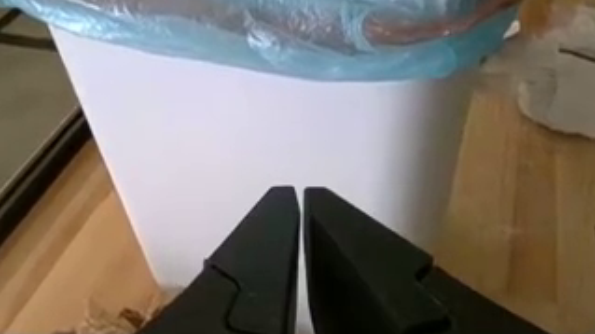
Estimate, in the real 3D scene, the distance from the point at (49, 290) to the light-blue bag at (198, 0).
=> Approx. 317 mm
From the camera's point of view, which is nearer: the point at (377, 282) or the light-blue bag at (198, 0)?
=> The point at (377, 282)
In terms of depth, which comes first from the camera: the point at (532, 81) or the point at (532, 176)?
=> The point at (532, 176)
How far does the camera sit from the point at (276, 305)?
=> Approx. 66 mm
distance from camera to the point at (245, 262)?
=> Approx. 76 mm
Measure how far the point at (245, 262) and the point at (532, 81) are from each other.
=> Approx. 566 mm
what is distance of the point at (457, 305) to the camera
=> Approx. 68 mm
